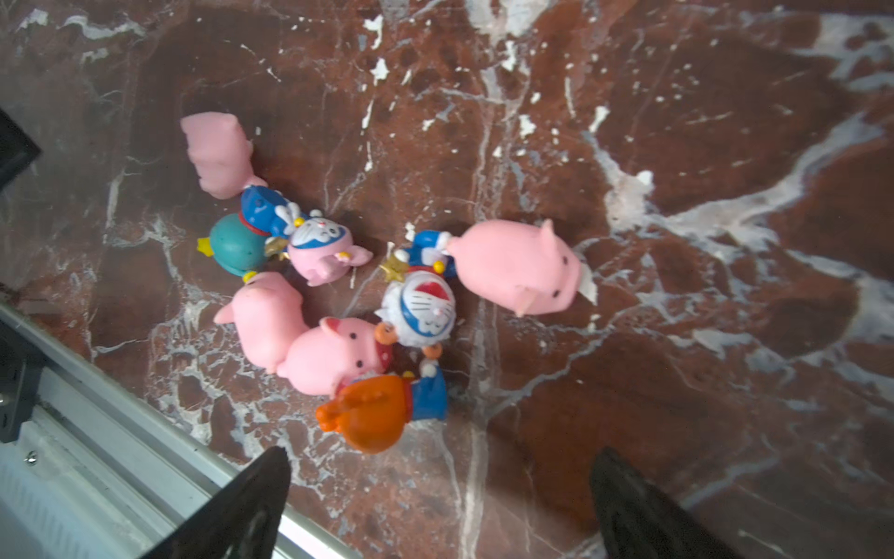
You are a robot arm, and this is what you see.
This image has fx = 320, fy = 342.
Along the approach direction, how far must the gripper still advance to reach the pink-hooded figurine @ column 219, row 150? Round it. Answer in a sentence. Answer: In the gripper's forward direction, the gap from the tips to the pink-hooded figurine @ column 219, row 150 measures 10 cm.
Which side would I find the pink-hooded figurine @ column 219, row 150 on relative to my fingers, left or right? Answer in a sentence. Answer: For alignment with the pink-hooded figurine @ column 219, row 150, the direction of travel is left.
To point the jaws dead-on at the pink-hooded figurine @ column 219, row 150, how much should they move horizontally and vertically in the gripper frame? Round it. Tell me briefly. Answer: It's 10 cm left and 7 cm up.
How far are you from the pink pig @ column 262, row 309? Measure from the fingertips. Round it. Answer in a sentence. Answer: The distance separating the pink pig @ column 262, row 309 from the fingertips is 11 cm.
